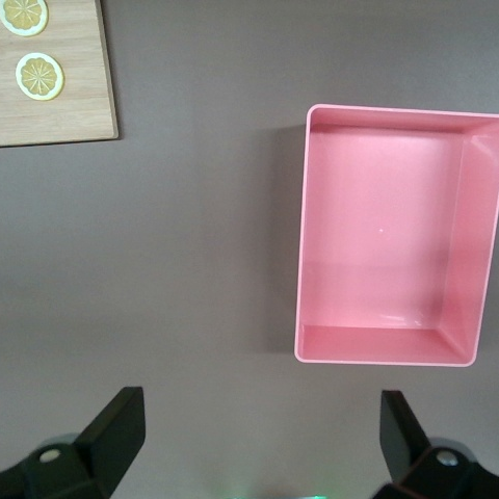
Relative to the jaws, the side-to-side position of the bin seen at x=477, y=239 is 25 cm right.
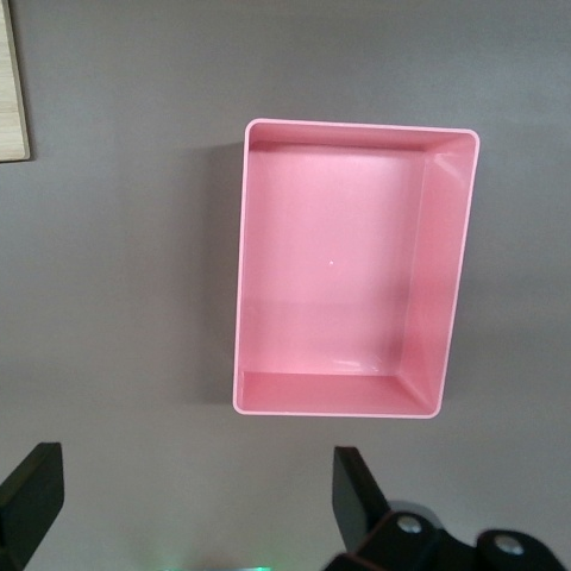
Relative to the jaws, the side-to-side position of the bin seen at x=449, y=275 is 25 cm right.
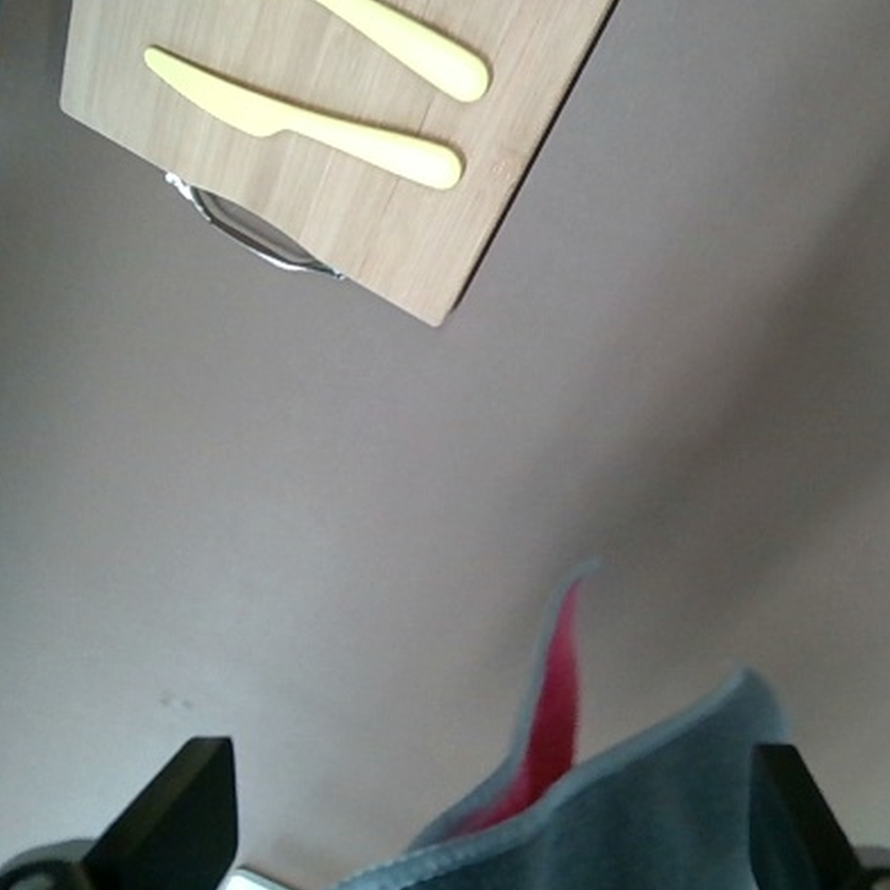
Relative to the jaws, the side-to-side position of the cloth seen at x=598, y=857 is 2 cm right.
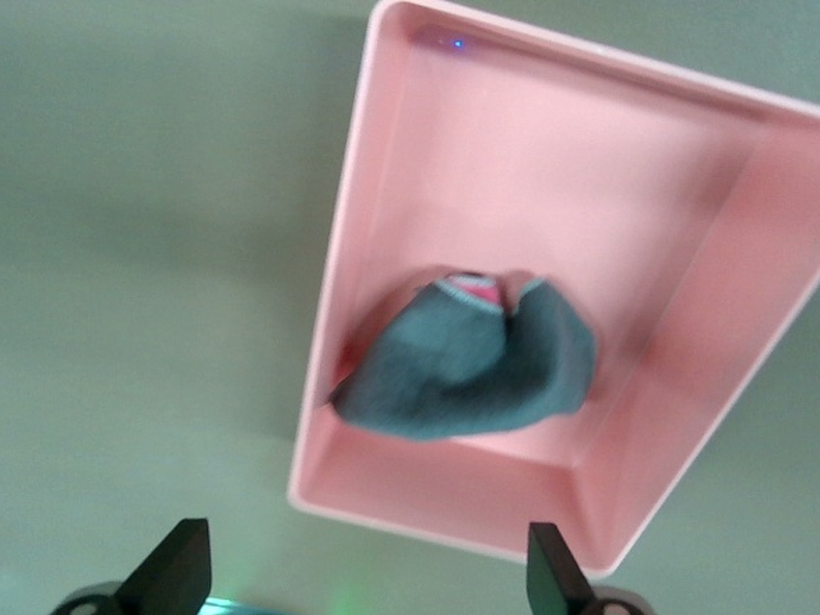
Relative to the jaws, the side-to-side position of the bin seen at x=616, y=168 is 14 cm right.
